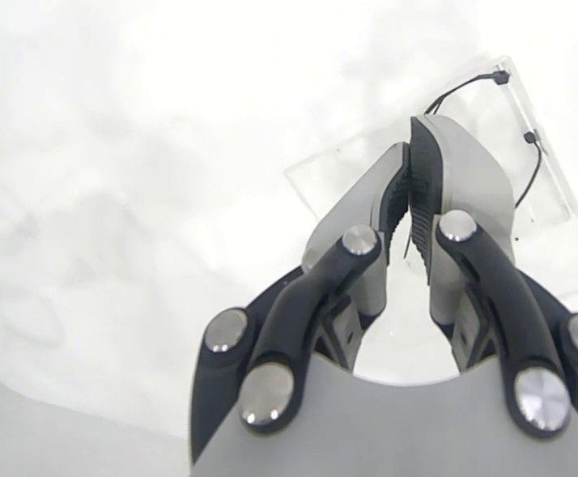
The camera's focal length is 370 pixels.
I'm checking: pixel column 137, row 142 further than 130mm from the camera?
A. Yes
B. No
A. Yes

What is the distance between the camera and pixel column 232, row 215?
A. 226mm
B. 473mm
A. 226mm

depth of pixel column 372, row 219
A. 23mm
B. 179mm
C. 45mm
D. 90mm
D. 90mm

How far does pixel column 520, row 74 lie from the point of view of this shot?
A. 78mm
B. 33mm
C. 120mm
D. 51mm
C. 120mm

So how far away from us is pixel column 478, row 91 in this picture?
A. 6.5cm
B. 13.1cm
B. 13.1cm

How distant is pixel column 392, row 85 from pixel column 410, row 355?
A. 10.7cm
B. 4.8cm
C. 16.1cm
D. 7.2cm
C. 16.1cm

